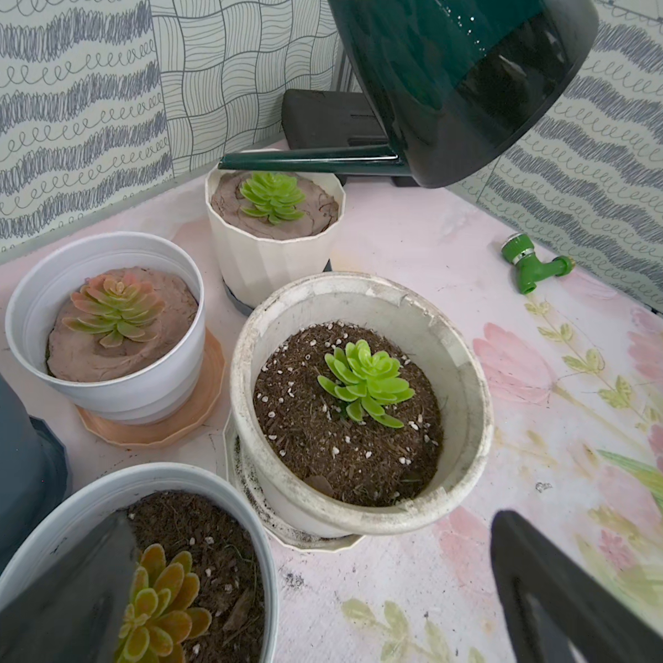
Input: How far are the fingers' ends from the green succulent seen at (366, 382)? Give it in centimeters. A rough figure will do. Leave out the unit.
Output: 16
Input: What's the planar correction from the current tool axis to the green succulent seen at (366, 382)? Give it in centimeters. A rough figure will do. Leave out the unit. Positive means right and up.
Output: 4, -6
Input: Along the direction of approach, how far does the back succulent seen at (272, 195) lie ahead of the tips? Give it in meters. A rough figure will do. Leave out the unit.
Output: 0.30
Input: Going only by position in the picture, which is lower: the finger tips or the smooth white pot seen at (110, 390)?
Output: the finger tips
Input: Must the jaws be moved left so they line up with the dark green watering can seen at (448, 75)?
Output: nope
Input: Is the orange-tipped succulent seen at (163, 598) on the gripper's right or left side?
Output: left
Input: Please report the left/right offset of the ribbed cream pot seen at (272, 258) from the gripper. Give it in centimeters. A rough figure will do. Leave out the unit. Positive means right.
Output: -4
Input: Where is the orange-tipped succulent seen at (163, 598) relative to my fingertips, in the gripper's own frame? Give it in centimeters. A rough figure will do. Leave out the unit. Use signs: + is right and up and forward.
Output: -7, -10, 4
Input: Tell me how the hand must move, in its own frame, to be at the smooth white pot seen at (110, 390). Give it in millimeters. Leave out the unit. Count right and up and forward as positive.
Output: -127, -53, 129
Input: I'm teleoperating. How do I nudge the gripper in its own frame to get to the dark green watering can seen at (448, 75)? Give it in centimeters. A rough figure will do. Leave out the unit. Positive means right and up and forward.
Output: 9, 11, 24
